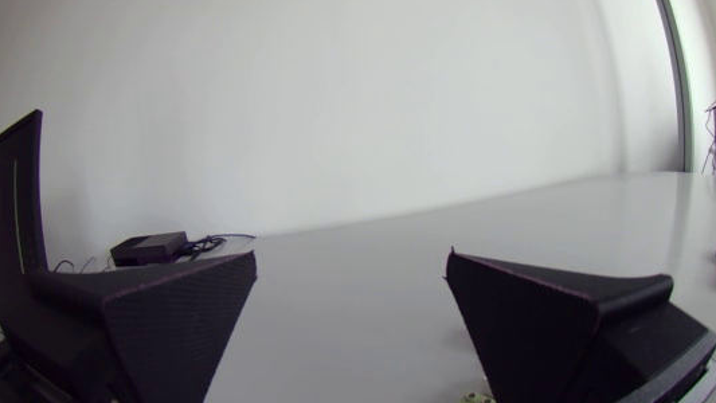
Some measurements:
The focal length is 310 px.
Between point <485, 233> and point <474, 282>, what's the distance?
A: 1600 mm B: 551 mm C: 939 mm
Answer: B
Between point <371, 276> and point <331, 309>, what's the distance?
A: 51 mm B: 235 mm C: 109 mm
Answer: C
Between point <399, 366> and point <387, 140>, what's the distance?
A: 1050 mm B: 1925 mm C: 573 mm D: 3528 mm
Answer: C
